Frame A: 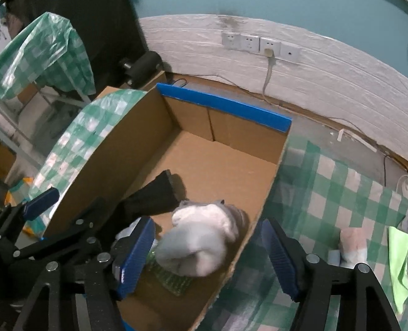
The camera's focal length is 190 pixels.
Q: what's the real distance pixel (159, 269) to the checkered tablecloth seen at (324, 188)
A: 283 mm
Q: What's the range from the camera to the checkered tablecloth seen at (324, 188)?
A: 259 mm
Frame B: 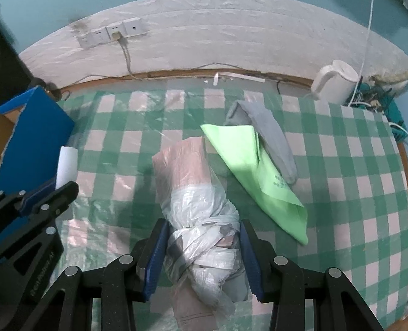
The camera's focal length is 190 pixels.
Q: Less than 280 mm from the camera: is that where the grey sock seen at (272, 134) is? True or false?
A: true
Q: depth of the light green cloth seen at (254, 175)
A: 225 mm
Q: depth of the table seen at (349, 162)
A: 238 mm
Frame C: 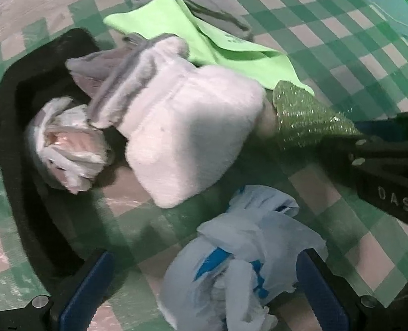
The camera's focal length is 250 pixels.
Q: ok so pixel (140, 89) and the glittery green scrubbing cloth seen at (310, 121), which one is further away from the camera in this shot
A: the glittery green scrubbing cloth seen at (310, 121)
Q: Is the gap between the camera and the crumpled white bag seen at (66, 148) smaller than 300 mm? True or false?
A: true
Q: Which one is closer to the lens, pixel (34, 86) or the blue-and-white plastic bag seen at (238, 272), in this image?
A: the blue-and-white plastic bag seen at (238, 272)
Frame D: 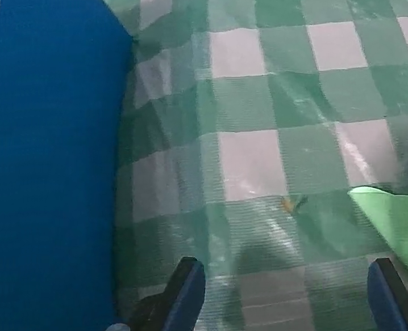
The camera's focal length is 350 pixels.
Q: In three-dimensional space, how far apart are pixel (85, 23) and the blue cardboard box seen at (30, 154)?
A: 90 mm
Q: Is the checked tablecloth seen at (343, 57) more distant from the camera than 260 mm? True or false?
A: false
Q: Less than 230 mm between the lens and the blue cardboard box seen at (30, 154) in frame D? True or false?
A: true
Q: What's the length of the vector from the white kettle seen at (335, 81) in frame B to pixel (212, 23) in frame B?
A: 502 mm
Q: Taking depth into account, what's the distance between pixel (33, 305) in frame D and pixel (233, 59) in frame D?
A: 161 mm
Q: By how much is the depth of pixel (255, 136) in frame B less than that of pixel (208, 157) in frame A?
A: 107 mm
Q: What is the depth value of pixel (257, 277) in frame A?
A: 218 mm
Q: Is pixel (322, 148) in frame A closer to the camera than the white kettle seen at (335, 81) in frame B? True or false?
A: false
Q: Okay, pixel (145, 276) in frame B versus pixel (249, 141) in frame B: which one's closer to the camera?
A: pixel (145, 276) in frame B
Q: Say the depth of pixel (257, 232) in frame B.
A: 215 mm
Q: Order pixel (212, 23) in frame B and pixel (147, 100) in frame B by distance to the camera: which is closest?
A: pixel (147, 100) in frame B
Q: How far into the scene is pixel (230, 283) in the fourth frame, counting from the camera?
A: 150 mm
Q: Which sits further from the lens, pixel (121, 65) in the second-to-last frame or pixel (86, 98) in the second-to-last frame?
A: pixel (86, 98) in the second-to-last frame
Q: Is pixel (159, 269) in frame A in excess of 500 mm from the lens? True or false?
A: false
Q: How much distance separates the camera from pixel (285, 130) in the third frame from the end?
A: 261 mm
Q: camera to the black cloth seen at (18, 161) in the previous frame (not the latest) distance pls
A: 111 mm
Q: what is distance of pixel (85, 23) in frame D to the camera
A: 184 mm
